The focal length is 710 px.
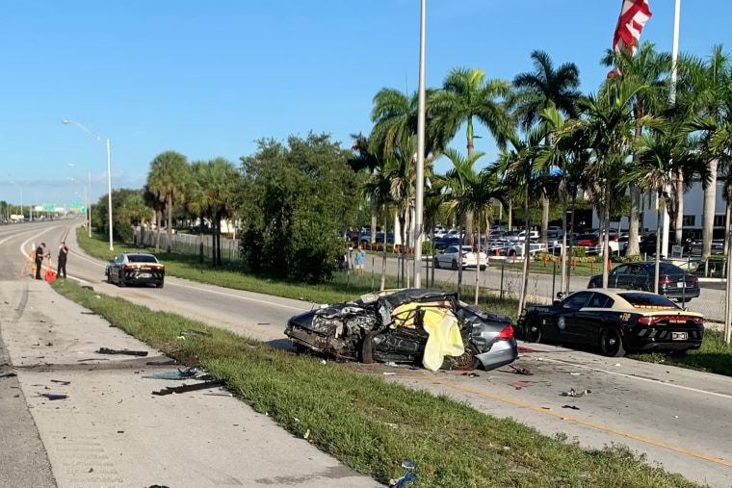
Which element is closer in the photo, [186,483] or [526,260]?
[186,483]

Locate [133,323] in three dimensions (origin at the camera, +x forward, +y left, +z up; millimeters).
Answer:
(15562, 5122, -1760)

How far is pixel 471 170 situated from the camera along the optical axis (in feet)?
67.8

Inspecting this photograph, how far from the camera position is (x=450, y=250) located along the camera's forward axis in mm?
47406

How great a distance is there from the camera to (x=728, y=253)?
48.6 feet

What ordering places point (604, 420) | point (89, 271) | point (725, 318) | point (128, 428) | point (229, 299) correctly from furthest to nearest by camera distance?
point (89, 271) → point (229, 299) → point (725, 318) → point (604, 420) → point (128, 428)

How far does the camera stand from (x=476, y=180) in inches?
803

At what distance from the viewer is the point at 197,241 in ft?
205

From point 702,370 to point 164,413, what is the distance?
9844mm

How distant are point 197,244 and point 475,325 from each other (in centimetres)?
5289

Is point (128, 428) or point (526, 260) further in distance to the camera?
point (526, 260)

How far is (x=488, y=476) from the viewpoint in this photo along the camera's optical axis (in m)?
5.67

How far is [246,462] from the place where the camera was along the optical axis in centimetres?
619

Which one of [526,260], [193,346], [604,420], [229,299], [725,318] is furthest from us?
[229,299]

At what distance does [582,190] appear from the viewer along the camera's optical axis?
18953 mm

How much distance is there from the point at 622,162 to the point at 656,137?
0.95 m

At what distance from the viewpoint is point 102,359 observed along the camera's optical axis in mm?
11695

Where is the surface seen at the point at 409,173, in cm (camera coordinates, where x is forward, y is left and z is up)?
(2450, -152, 244)

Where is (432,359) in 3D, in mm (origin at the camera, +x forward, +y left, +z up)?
(11414, -1081, -1867)

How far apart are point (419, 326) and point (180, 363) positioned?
3.87 meters

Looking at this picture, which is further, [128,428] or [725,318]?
[725,318]

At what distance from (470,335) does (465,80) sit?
94.1 feet

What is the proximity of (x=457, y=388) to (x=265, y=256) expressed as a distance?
28.6m
